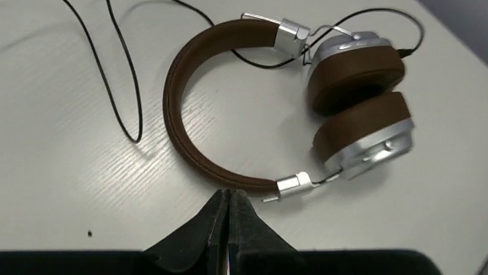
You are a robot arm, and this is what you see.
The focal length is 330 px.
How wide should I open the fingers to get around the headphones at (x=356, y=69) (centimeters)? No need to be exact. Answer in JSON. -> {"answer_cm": 18}
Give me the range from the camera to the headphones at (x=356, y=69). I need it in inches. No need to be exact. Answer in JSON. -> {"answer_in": 9}
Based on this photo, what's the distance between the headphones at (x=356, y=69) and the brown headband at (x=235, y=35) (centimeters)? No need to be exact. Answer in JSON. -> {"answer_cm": 11}
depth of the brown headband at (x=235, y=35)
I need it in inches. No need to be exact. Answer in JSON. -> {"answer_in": 11}
